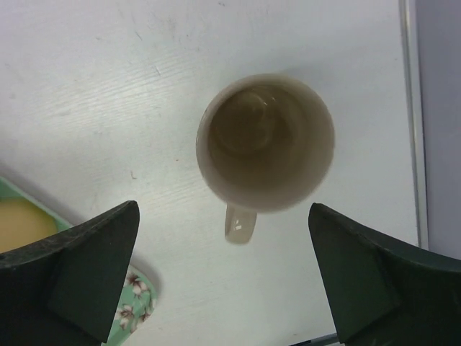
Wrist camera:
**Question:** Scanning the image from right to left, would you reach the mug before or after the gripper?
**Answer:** before

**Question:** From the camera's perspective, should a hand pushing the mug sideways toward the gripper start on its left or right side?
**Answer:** right

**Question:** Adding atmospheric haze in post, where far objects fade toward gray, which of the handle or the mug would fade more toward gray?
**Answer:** the mug

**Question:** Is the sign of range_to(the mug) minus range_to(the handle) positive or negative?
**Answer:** positive

